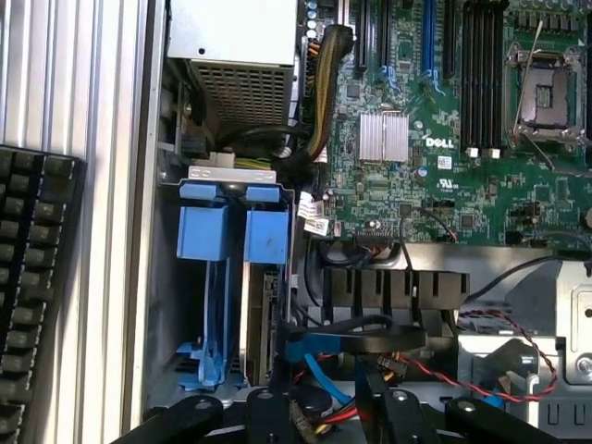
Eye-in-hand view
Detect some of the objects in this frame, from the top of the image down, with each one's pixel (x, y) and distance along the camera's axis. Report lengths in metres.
1. black cable bundle: [338, 40], 0.248 m
2. black cable bundle: [266, 129], 0.239 m
3. silver heat sink: [383, 136], 0.318 m
4. green motherboard: [495, 146], 0.319 m
5. blue plastic drive bracket: [208, 191], 0.177 m
6. black keyboard: [41, 192], 0.300 m
7. blue plastic drive bracket: [253, 193], 0.179 m
8. blue plastic drive bracket: [203, 232], 0.181 m
9. blue plastic drive bracket: [266, 239], 0.183 m
10. black cable bundle: [362, 256], 0.312 m
11. blue cable: [314, 366], 0.224 m

